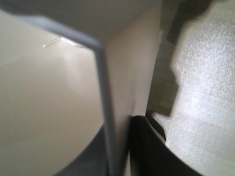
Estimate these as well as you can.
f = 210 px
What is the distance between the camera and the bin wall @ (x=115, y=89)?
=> Estimated at 68 mm.
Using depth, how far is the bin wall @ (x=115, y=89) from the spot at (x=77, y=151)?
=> I get 193 mm.
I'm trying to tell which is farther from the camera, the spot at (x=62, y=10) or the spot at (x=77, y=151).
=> The spot at (x=77, y=151) is further away.
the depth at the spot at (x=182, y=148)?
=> 786 mm from the camera.
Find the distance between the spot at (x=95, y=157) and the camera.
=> 79 mm from the camera.
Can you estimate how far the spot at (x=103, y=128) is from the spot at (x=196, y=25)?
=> Around 722 mm.
